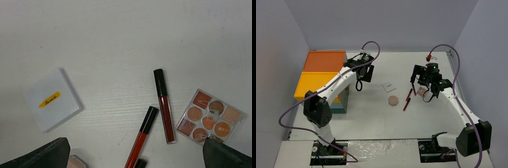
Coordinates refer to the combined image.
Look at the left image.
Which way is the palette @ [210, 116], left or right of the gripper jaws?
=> right
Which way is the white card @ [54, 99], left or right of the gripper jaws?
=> left
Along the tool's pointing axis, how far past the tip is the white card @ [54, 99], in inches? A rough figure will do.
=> 6
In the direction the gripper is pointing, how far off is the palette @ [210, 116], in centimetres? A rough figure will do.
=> 11
